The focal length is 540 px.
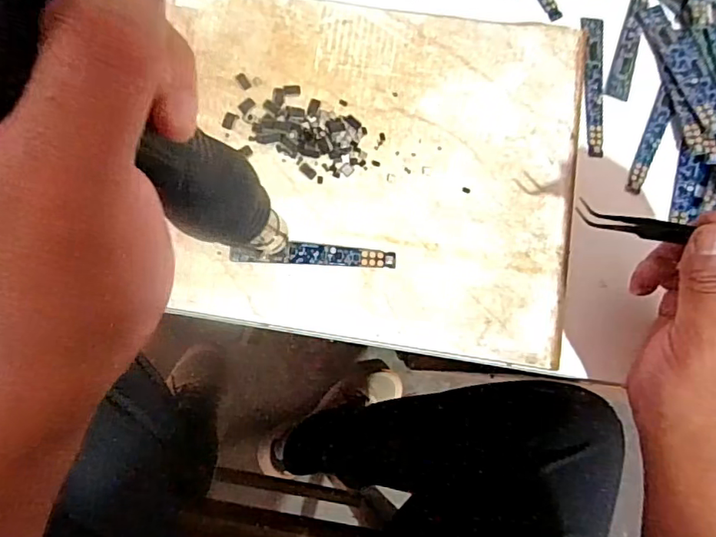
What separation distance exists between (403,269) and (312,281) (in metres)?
0.058

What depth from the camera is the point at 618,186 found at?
0.395 metres

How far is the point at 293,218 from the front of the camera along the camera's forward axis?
333 mm

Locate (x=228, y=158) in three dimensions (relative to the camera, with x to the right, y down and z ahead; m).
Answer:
(-0.056, -0.047, 0.230)

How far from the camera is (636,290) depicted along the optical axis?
13.65 inches

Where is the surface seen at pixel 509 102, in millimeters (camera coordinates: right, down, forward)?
(98, -109, 381)

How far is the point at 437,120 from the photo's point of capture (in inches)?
14.46

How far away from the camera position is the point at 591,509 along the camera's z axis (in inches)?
19.88

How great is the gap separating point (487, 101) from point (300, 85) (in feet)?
0.407

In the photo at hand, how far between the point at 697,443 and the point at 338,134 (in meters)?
0.271

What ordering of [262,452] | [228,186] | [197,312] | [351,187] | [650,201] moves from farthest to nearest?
[262,452], [650,201], [351,187], [197,312], [228,186]

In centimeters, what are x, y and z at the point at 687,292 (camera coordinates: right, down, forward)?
(17.2, 1.3, 30.7)

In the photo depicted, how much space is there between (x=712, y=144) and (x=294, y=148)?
28.4 cm

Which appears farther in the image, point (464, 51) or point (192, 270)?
point (464, 51)

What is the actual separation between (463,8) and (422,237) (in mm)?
166

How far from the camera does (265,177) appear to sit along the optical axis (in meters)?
0.336

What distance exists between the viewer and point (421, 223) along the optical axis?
352 millimetres

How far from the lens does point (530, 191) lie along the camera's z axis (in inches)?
14.63

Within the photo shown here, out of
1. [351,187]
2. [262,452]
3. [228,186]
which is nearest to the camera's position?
[228,186]

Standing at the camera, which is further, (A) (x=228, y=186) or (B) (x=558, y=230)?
(B) (x=558, y=230)

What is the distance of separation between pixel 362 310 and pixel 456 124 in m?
0.139

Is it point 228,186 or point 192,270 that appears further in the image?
point 192,270

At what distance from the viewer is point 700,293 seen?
301 mm
